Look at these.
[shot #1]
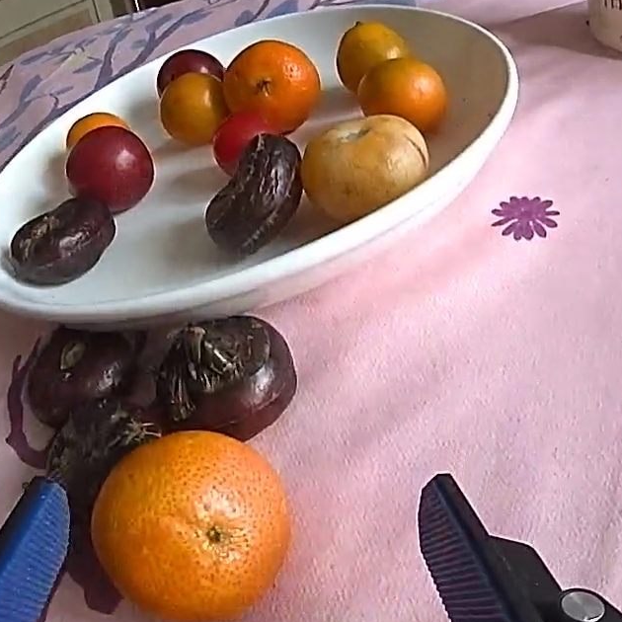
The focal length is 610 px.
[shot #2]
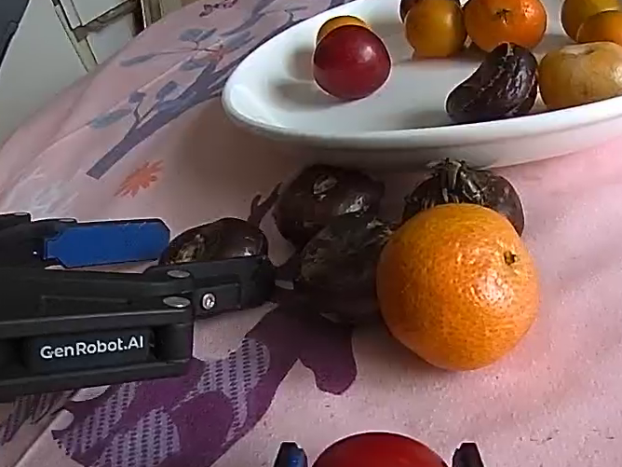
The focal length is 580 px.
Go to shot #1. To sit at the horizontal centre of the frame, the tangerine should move right.
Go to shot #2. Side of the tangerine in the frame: right.
